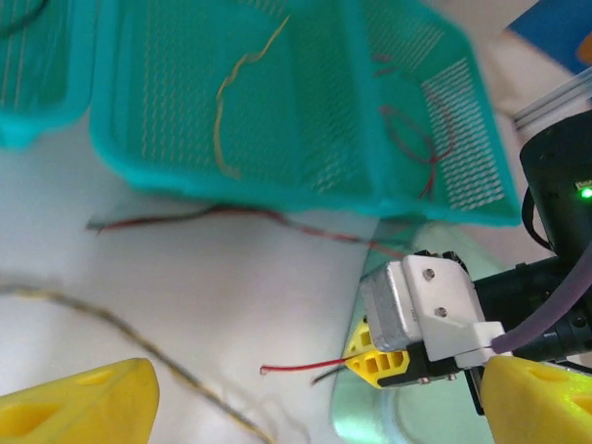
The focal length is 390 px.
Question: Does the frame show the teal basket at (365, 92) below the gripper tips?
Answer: no

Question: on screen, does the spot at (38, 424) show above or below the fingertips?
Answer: below

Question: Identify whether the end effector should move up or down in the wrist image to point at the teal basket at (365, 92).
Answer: up

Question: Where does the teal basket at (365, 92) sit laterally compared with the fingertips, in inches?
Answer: 2.1 right

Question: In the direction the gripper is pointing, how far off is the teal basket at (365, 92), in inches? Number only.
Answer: 15.0

